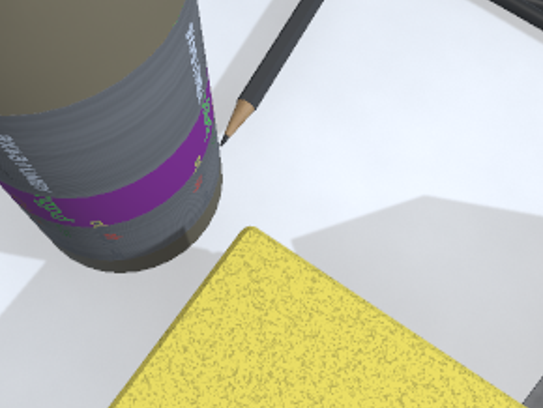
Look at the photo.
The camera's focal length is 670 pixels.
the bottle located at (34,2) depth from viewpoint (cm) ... 11
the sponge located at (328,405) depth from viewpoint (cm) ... 18
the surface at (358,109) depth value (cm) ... 26
